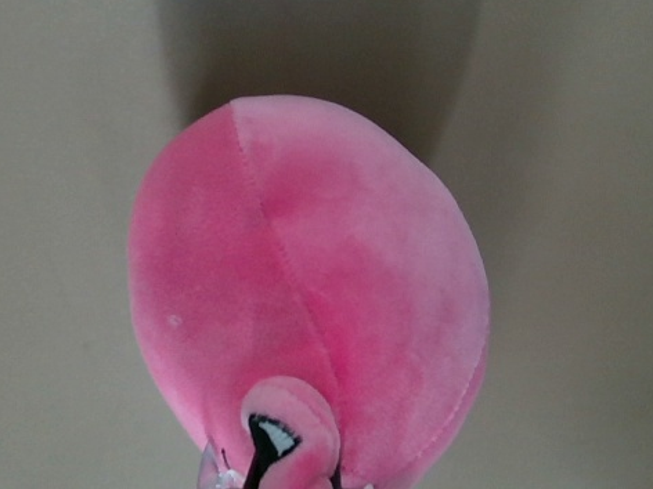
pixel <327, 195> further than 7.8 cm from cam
Yes.
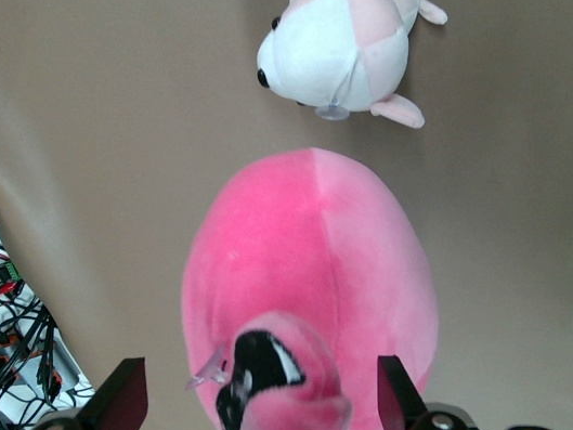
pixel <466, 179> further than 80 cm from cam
No.
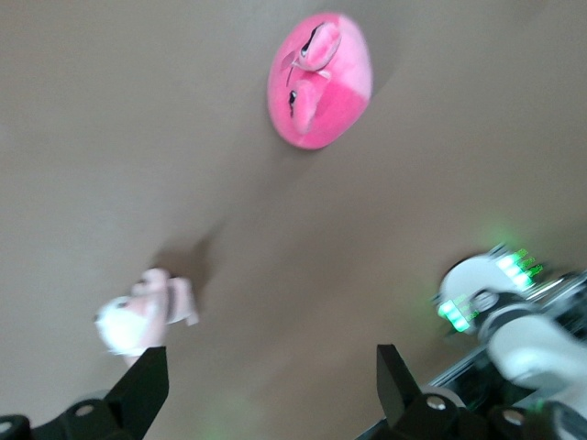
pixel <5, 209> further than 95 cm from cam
No.
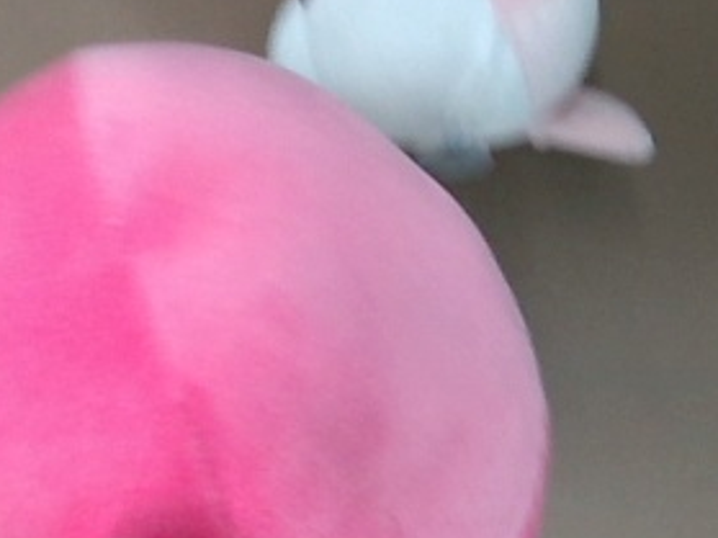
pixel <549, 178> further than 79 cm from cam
No.
